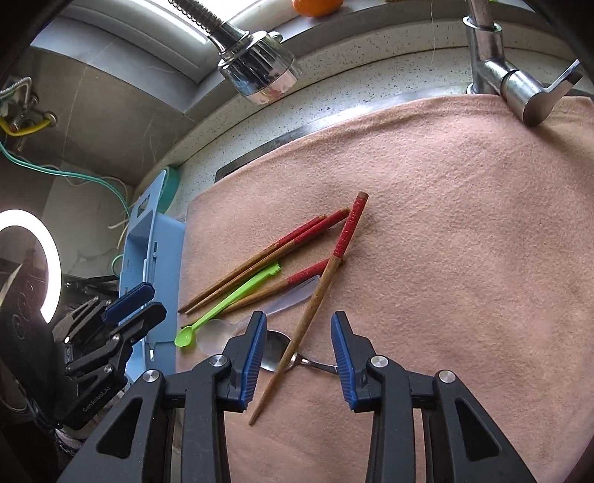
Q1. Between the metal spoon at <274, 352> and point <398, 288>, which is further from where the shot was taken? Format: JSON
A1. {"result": "metal spoon at <274, 352>"}

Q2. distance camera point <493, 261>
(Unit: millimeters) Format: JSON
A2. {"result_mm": 98}

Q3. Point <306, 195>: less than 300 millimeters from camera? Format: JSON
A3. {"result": true}

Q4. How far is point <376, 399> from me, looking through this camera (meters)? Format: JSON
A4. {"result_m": 0.063}

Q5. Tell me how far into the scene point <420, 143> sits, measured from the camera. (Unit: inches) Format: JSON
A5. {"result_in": 5.3}

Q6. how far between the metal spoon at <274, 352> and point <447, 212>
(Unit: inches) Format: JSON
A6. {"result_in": 6.3}

